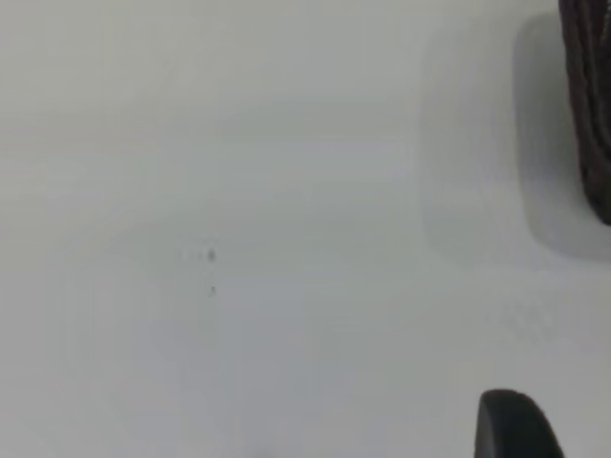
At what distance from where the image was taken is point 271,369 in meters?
0.503

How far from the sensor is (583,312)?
51.1 cm

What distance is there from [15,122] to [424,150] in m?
0.292

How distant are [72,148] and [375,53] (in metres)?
0.229

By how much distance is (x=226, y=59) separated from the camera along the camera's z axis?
609 millimetres

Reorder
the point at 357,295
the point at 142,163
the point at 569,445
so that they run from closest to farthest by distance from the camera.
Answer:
1. the point at 569,445
2. the point at 357,295
3. the point at 142,163

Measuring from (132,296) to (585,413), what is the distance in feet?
0.954

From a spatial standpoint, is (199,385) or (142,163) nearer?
(199,385)

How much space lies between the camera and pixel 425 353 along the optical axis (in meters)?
0.503

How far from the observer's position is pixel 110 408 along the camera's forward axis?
497 millimetres

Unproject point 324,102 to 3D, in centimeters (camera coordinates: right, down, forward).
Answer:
(1.4, -9.1, 58.9)

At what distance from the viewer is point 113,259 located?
541 mm

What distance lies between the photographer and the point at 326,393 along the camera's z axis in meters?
0.495

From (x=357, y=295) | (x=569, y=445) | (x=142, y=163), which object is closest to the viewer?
(x=569, y=445)

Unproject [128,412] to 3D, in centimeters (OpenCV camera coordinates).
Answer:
(-10.8, 11.2, 49.5)

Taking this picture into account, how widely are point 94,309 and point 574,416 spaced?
0.305m

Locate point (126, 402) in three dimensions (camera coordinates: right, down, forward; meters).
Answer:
(-0.110, 0.107, 0.498)

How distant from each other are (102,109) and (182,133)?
2.46 inches

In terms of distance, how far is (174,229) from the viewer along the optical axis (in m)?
0.549

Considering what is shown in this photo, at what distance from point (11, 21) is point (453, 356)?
1.359 ft

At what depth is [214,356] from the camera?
20.01 inches

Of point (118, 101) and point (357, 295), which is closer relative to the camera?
point (357, 295)

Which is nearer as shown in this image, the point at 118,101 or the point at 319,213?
the point at 319,213
